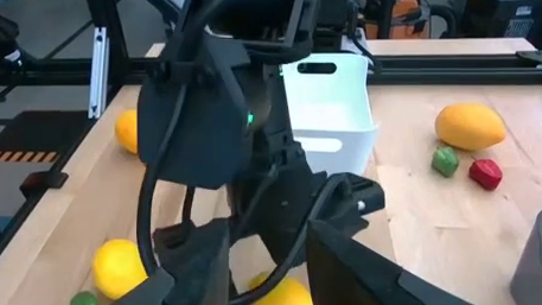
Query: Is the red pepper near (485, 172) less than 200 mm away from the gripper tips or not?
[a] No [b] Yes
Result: [a]
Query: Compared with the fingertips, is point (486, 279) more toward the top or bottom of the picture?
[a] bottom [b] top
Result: [a]
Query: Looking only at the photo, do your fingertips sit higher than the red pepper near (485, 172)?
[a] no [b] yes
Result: [a]
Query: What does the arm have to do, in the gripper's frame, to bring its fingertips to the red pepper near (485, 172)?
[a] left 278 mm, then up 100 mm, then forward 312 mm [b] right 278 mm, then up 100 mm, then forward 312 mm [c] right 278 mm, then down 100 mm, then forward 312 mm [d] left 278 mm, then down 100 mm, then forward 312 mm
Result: [c]
